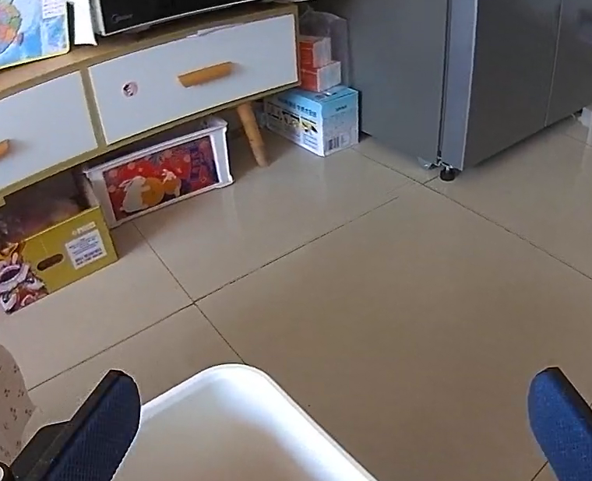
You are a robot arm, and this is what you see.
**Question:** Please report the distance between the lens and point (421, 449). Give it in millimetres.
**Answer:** 583 millimetres

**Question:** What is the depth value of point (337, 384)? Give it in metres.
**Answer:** 0.685 metres

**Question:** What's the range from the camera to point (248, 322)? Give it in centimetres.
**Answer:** 80.0 centimetres

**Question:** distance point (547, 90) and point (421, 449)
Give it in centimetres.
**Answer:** 104.1 centimetres

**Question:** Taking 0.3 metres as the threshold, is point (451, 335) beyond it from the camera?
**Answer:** yes

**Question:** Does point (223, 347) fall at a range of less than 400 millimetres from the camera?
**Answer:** no

